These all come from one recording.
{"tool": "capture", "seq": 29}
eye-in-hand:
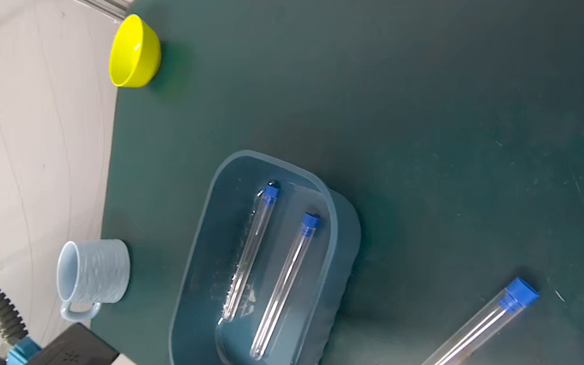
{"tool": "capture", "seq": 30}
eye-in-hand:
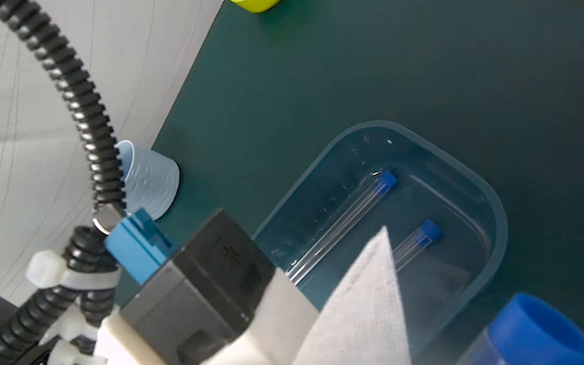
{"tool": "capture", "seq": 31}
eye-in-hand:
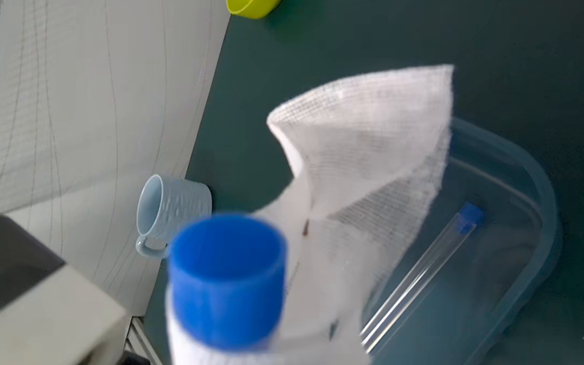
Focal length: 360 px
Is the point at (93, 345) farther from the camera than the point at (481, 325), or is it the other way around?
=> point at (481, 325)
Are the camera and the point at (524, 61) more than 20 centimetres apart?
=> yes
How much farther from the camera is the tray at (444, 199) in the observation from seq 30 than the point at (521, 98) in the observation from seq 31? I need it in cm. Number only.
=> 4.7
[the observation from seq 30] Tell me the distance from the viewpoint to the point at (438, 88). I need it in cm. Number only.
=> 39.1
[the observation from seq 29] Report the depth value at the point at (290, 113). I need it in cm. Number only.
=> 42.1
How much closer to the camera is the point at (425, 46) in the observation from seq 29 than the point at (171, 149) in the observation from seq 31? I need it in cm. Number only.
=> 32.1
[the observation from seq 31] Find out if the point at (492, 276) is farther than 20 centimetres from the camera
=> yes
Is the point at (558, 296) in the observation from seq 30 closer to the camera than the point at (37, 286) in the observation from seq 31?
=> no
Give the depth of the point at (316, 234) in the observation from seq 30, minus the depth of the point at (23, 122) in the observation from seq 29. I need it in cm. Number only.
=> -20.7
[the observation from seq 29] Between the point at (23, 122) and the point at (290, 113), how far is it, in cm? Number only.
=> 50.6
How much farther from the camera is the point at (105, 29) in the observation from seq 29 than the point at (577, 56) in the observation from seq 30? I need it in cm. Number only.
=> 37.9
